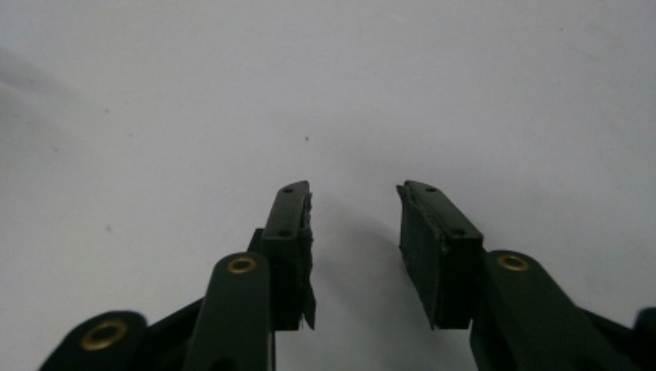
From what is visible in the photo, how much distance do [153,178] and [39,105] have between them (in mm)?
82

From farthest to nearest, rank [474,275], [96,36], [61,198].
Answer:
[96,36], [61,198], [474,275]

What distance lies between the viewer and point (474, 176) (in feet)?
0.437

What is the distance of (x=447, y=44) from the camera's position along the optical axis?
6.60 inches

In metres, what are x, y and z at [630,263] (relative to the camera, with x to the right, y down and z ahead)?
(0.104, 0.027, 0.115)

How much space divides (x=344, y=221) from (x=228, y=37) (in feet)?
0.397

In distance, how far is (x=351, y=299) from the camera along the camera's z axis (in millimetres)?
115

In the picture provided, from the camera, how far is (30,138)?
0.156 m

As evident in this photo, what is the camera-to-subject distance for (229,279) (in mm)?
63

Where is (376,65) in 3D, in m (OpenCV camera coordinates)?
(0.024, -0.058, 0.163)

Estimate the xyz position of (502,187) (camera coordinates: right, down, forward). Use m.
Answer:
(0.068, 0.001, 0.131)

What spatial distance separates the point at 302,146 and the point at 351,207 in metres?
0.036

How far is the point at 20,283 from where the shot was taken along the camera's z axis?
0.407ft

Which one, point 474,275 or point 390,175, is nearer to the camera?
point 474,275

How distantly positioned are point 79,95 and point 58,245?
8.0cm

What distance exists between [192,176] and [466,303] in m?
0.114

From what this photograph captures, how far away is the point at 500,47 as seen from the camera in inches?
6.50

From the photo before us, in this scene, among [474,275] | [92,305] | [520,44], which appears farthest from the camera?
[520,44]

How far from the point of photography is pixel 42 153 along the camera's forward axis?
151mm

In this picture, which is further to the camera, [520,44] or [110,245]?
[520,44]

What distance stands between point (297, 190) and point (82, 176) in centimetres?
11.0

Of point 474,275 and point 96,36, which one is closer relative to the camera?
point 474,275

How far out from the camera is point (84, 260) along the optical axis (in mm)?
127
